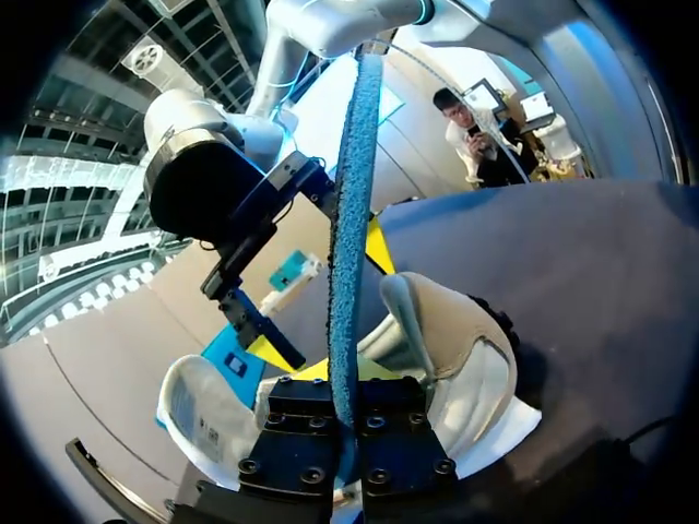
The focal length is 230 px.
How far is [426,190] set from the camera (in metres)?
2.009

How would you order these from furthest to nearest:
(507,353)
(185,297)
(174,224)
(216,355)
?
(185,297) > (216,355) > (174,224) > (507,353)

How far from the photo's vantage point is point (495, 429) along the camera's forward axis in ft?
0.322

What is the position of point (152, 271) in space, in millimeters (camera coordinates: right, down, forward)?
(-5626, 117, 4889)

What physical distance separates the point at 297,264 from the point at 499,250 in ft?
6.235

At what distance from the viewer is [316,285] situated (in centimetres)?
83.5

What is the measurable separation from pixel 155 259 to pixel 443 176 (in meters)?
7.241

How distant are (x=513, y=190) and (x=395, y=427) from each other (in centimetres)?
38.8

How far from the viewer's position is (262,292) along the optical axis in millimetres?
2611

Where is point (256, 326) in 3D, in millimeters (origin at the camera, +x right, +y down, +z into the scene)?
(-62, 40, 143)

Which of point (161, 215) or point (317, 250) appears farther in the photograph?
point (317, 250)

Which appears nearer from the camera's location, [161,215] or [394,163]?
[161,215]

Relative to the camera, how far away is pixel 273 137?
290 mm

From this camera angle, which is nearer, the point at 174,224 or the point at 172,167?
the point at 172,167

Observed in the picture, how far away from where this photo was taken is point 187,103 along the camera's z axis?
0.527 ft

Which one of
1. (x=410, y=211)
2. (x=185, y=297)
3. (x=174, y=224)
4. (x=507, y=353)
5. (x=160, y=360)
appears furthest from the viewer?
(x=185, y=297)

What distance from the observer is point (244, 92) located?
13.577 ft

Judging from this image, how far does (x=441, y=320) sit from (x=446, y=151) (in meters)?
2.201

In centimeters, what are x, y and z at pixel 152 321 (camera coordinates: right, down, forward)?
(-195.6, 54.3, 164.8)

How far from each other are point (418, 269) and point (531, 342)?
242mm

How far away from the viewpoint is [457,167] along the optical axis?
1841 mm

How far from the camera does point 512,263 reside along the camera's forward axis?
0.200 metres

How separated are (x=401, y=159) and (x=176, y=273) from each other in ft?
8.849
